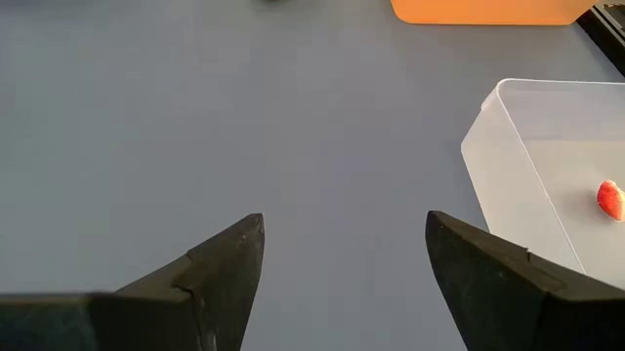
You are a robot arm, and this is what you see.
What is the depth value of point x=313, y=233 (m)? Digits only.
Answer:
0.227
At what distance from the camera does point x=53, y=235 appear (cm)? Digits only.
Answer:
20.5
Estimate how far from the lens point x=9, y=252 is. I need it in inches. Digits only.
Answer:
7.8
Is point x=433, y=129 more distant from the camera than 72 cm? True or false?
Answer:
false
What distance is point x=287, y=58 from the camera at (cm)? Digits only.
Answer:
31.0
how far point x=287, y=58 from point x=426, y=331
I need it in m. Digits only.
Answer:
0.261
